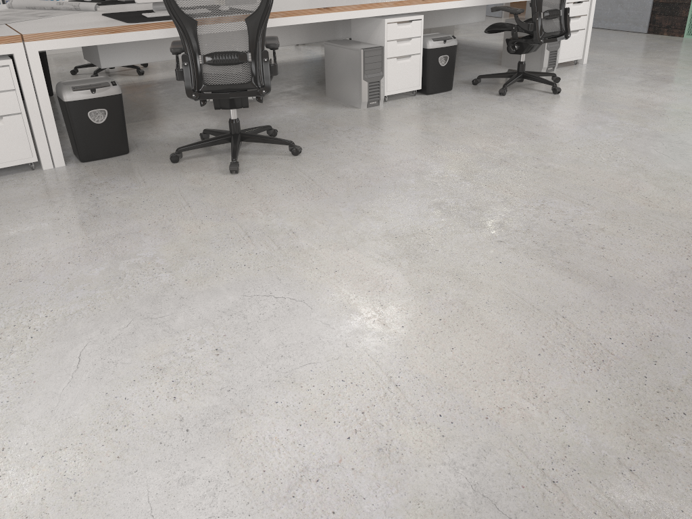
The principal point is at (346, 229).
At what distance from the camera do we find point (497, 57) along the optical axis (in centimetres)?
657

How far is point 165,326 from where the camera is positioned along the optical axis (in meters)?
2.07

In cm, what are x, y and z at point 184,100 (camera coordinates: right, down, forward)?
(-137, -110, 509)

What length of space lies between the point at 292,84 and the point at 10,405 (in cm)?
430

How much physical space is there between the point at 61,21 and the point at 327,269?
267cm

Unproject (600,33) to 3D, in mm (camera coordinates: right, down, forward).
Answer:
(3415, -2627, 8034)

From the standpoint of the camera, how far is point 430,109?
15.3 feet

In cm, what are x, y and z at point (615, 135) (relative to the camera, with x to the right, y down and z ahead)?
(177, -62, 394)

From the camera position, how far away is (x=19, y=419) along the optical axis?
1679 millimetres

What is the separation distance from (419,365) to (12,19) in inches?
146

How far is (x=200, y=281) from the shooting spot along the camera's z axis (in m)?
2.35

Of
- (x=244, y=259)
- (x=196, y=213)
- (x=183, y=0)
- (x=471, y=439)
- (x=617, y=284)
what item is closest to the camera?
(x=471, y=439)

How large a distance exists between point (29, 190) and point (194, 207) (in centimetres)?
101

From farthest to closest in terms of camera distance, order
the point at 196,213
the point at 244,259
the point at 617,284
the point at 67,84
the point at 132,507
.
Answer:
1. the point at 67,84
2. the point at 196,213
3. the point at 244,259
4. the point at 617,284
5. the point at 132,507

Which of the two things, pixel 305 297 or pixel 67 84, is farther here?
pixel 67 84

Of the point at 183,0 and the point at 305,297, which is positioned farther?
the point at 183,0

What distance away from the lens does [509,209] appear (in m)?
2.91

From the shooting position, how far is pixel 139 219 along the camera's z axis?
2.89m

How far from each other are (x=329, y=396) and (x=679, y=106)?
13.4 feet

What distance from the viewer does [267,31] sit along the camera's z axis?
197 inches

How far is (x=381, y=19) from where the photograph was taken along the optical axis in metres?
4.60

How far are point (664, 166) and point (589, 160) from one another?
0.40 meters

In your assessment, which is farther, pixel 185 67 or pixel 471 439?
pixel 185 67
